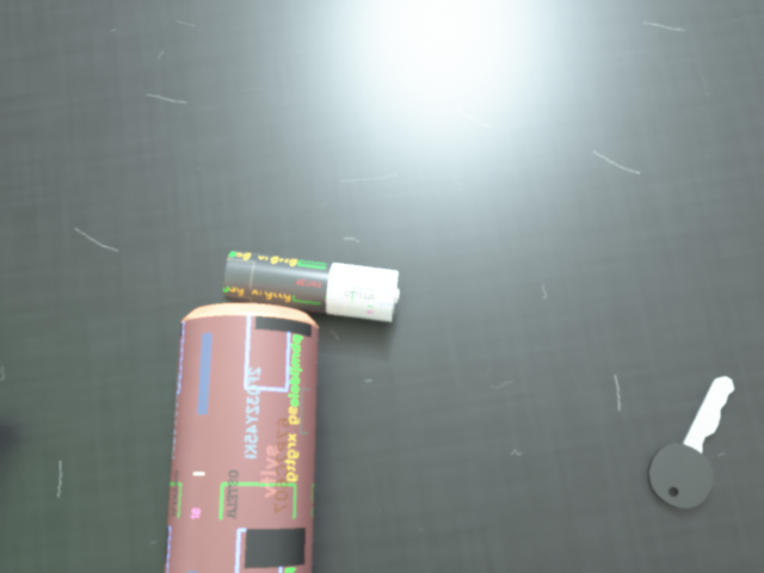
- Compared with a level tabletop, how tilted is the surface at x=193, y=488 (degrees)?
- 29°
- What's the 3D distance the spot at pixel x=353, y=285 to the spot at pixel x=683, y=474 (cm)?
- 15 cm
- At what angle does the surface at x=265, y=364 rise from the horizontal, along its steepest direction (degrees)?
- 24°
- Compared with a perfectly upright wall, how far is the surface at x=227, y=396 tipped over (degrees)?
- 85°
